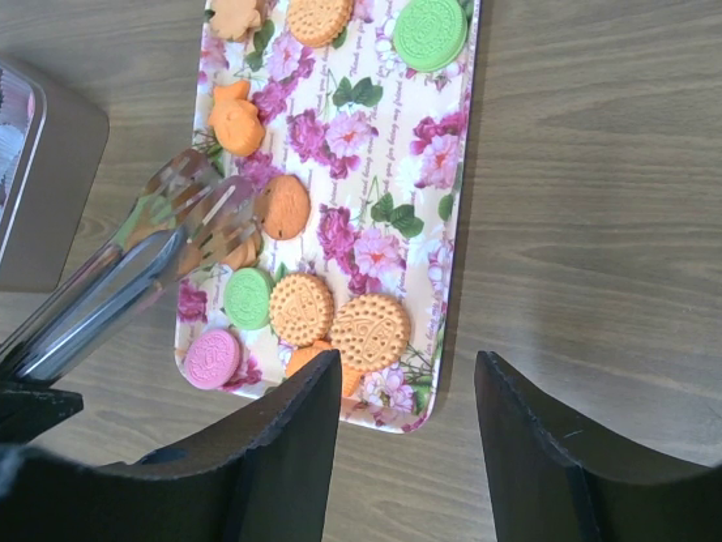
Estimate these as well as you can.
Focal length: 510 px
Query: Which way must the tray at (370, 131) move to reach the pink cookie, left or right?
Result: Left.
Query: Toward the tray at (370, 131), does the pink cookie need to move up or down in the image?
Result: Up.
